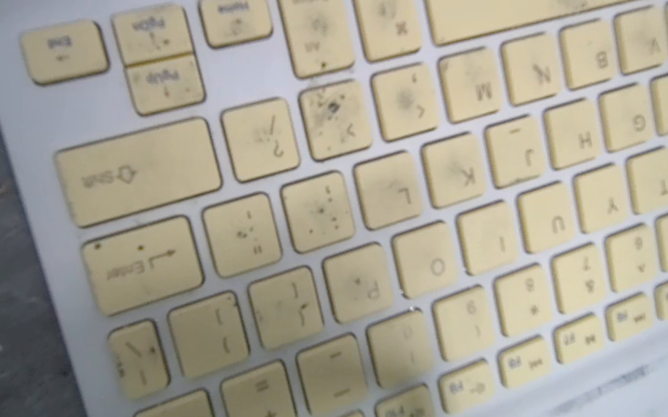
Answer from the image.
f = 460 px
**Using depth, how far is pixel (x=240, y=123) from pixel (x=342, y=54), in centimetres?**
Roughly 2.6 cm.

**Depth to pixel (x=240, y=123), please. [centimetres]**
Roughly 9.5 cm.

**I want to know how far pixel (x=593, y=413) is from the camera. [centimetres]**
Roughly 13.3 cm.

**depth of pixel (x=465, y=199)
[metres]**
Roughly 0.112 m.

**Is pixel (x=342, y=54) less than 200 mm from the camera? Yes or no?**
Yes.

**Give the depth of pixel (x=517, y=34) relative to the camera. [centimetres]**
Roughly 11.2 cm.

